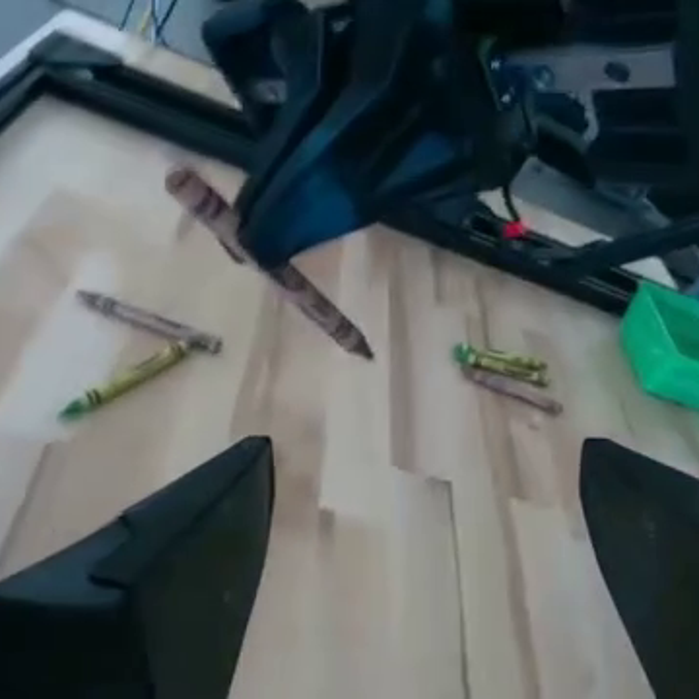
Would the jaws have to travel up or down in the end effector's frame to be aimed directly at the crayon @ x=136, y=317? down
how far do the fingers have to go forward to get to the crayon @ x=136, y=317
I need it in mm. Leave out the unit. 279
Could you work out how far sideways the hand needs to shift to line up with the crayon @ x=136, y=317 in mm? left by 158
